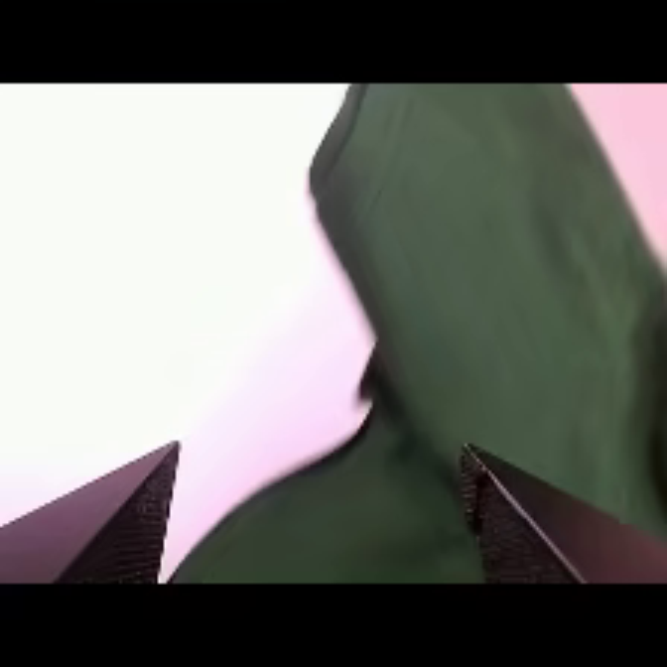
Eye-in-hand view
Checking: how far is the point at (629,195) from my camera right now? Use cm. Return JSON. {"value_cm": 34.7}
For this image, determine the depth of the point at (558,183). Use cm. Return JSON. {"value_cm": 32.4}
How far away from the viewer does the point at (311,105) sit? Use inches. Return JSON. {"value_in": 10.3}
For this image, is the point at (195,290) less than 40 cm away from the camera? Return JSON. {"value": true}
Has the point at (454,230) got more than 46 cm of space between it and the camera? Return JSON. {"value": false}
